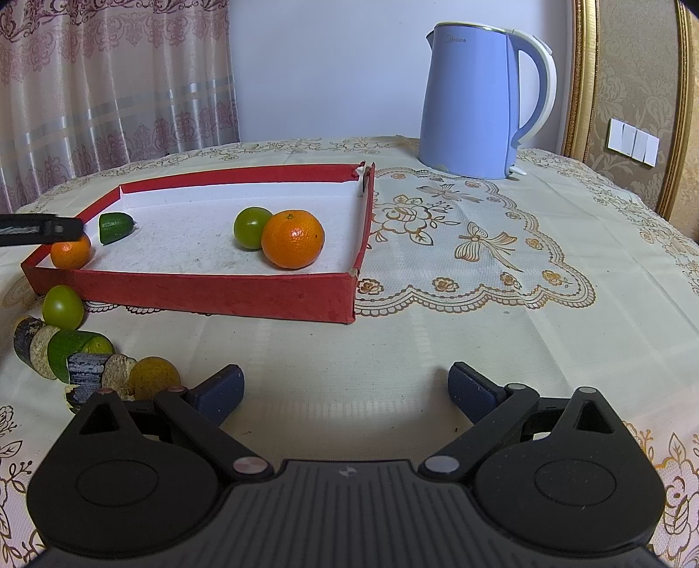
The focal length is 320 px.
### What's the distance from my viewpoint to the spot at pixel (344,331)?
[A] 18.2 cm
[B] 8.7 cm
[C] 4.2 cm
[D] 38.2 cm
A

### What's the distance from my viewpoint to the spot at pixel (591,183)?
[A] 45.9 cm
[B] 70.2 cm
A

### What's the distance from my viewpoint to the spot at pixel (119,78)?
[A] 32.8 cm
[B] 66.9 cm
B

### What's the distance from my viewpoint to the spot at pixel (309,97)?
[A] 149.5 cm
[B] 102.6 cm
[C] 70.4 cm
B

